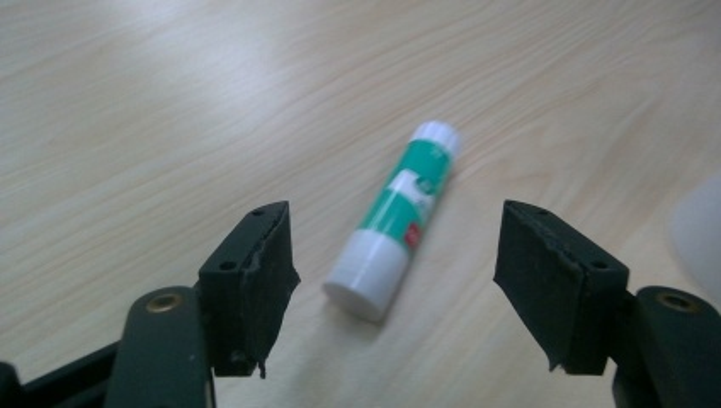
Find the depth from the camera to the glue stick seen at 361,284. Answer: Roughly 5.3 in.
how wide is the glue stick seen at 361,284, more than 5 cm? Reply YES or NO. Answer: NO
